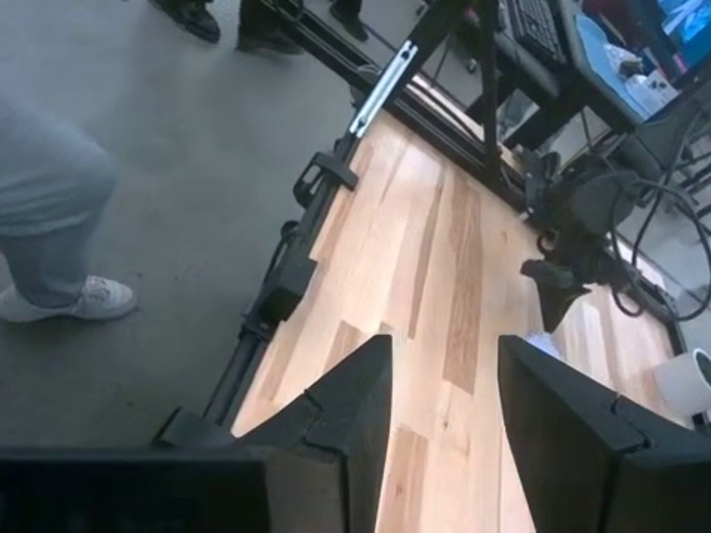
[request] Tell me the distance from the viewpoint to point (x=578, y=486). In centimeters, please. A rough figure will do. Return JSON.
[reply] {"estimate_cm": 7}
[request] closest to cam between point (x=538, y=208) and point (x=388, y=175)? Return JSON.
[reply] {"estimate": "point (x=388, y=175)"}
[request] Identify the one closer to the camera: point (x=319, y=88) or point (x=411, y=150). Return JSON.
[reply] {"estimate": "point (x=411, y=150)"}
[request] what depth is point (x=600, y=316) at
In centimeters, please. A rough figure will do. Return JSON.
[reply] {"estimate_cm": 79}
[request] Quick one: depth of point (x=174, y=239) (centimeters)? A rough figure will do. Return JSON.
[reply] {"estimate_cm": 146}
